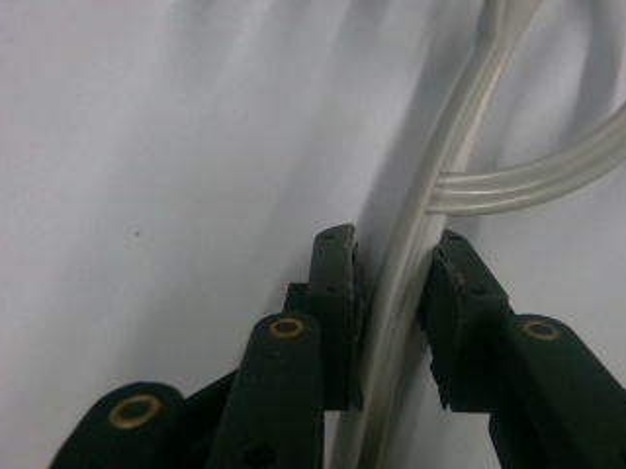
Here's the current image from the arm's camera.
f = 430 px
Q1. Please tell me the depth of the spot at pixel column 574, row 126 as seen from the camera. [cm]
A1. 12.1 centimetres

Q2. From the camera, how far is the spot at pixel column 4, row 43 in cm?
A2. 15.7 centimetres

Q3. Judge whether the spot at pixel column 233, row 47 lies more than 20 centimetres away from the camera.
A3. Nope

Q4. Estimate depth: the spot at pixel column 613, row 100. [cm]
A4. 12.1 centimetres

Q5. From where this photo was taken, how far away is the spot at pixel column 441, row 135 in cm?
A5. 9.1 centimetres

